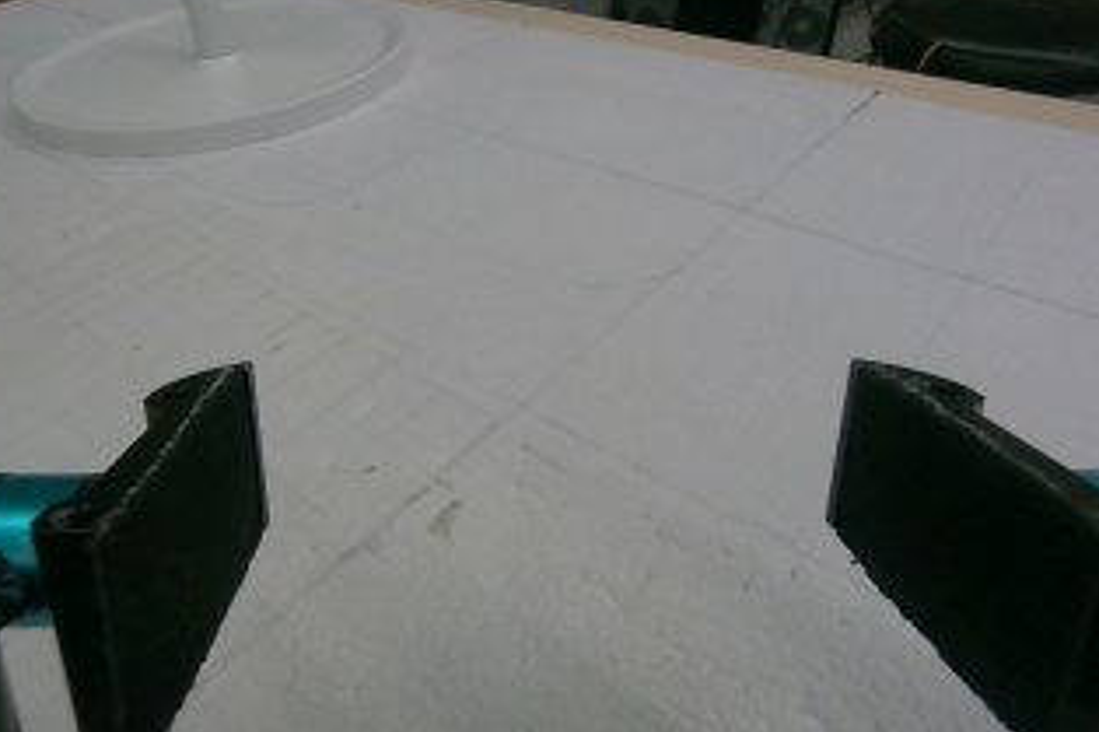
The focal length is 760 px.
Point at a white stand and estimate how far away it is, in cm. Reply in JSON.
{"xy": [208, 78], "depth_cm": 38.0}
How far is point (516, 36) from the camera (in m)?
0.427
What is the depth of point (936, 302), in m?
0.217
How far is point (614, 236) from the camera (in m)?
0.257
